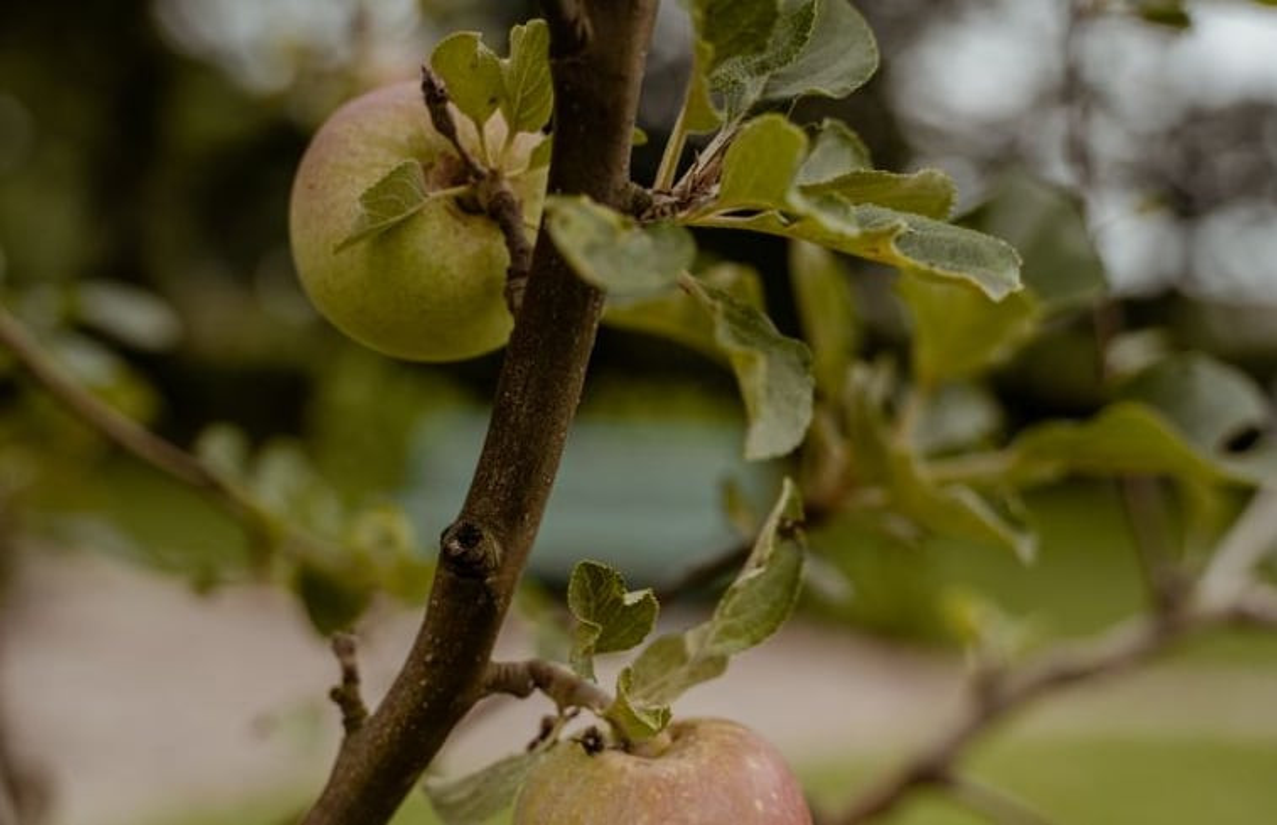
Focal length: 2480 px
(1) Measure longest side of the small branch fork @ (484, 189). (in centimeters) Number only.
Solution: 6.4
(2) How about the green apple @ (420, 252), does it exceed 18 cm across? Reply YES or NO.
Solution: NO
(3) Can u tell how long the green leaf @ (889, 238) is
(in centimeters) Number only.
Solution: 7.8
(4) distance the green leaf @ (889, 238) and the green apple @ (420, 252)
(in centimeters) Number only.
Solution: 12.8
